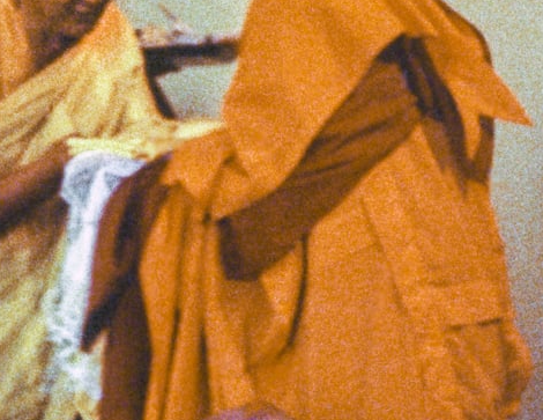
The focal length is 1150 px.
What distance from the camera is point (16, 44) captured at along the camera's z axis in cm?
243

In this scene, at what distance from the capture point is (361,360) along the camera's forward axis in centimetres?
185

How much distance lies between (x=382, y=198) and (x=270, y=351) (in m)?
0.31

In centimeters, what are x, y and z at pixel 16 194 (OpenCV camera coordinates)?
(-50, -3, 226)

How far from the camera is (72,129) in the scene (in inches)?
96.1

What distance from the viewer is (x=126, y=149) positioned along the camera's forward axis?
221cm

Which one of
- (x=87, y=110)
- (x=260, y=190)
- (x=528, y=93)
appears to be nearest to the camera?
(x=260, y=190)

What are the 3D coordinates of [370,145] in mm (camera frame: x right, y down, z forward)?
(159, -104, 1858)

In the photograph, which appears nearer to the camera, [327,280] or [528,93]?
[327,280]

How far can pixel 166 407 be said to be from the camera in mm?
1914

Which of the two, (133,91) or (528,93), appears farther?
(528,93)

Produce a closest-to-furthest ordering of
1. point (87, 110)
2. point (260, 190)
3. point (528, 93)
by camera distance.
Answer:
point (260, 190) → point (87, 110) → point (528, 93)

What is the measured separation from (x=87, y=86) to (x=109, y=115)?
0.08 meters

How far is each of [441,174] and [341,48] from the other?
0.98 ft

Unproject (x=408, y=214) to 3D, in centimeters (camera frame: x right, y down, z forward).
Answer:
(22, 1, 187)

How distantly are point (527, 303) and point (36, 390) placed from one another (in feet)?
5.76

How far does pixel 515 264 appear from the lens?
3607 mm

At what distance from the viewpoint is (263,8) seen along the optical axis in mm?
1863

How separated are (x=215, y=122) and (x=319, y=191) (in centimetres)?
62

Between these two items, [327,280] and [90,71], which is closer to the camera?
[327,280]

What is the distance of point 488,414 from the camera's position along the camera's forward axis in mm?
1912

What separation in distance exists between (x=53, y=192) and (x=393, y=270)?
0.79 metres

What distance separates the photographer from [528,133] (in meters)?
3.58
